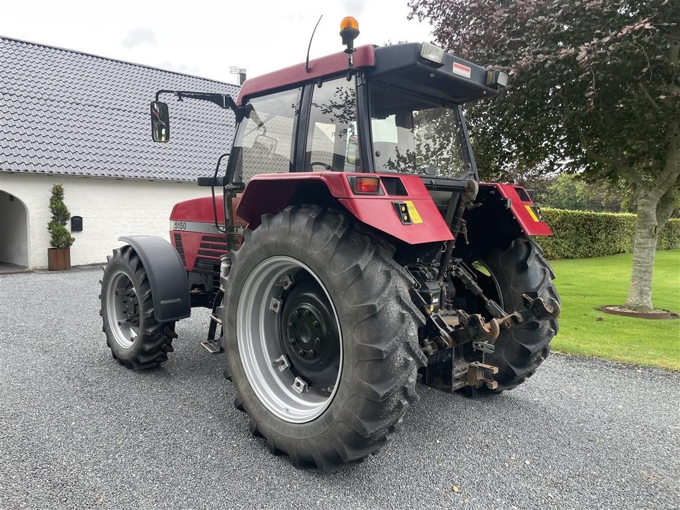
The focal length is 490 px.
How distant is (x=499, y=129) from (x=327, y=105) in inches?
174

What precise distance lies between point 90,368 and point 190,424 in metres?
1.56

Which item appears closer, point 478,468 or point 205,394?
point 478,468

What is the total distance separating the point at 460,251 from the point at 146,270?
239 centimetres

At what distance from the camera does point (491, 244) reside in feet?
11.2

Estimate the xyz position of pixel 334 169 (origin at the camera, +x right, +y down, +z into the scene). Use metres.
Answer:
(-0.03, -0.49, 2.83)

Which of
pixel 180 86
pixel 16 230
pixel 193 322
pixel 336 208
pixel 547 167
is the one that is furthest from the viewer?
pixel 180 86

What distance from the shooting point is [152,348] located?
384 centimetres

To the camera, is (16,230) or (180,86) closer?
(16,230)

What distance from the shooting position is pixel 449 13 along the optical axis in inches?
260

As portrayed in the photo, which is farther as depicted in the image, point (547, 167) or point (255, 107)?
point (547, 167)

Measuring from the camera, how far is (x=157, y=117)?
11.6 feet

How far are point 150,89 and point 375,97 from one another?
45.6 ft

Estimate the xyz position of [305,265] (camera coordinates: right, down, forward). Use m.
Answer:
(-0.18, 0.05, 2.54)

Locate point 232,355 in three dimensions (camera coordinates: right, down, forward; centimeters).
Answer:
(-65, 61, 297)

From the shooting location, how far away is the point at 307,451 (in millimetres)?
2498

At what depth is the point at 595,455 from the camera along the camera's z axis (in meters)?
2.80

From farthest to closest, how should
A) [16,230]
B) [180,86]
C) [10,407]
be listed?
1. [180,86]
2. [16,230]
3. [10,407]

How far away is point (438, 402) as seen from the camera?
137 inches

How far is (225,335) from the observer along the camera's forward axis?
118 inches

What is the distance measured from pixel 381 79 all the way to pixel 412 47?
29cm

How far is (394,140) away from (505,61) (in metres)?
3.92

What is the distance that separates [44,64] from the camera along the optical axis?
13.2 m
